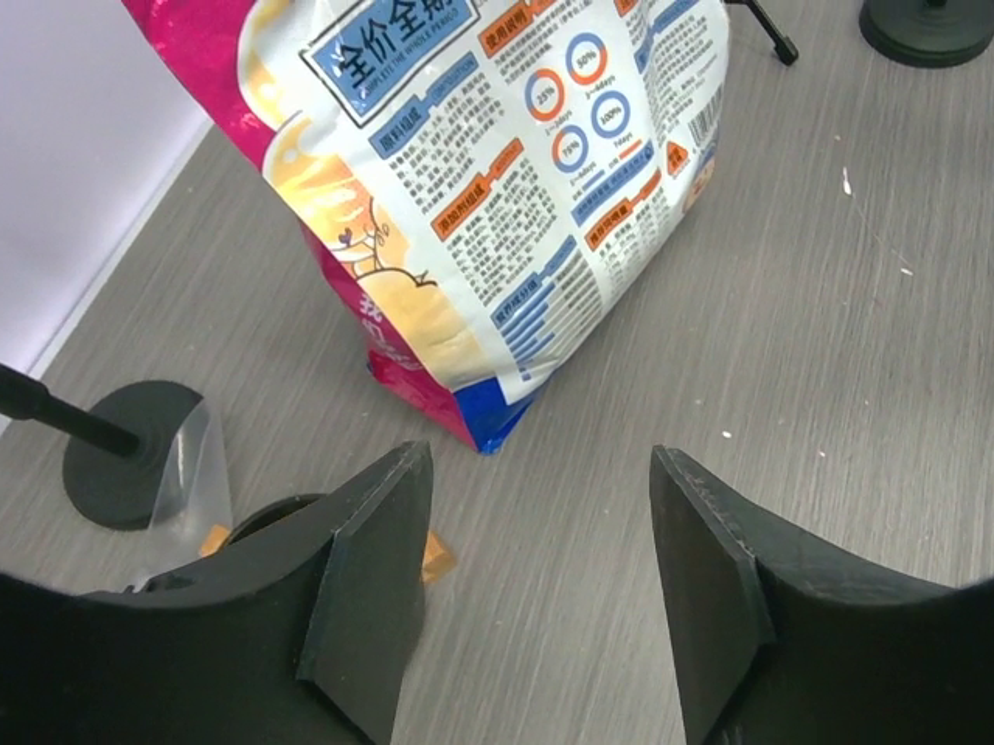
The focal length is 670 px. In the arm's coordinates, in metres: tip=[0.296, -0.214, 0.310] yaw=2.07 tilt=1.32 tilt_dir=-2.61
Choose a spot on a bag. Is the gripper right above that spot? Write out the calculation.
Bag: at (474, 135)
Where the gripper would land: (603, 609)
Error right in the image ≈ -0.042 m
Error up in the image ≈ 0.192 m
Image right, in the arm's axes = (cos(yaw), sin(yaw)) = (cos(2.07), sin(2.07)) = (-0.479, 0.878)
Image up, in the arm's axes = (-sin(yaw), cos(yaw)) = (-0.878, -0.479)
Move = error right · image right + error up · image up = -0.042 · (-0.479, 0.878) + 0.192 · (-0.878, -0.479) = (-0.148, -0.129) m
Target = tip + move = (0.296, -0.214) + (-0.148, -0.129) = (0.148, -0.343) m
Distance to move = √((-0.148)² + (-0.129)²) = 0.196 m
Lined up (within 0.02 m)? 0.196 ≥ 0.02, so no
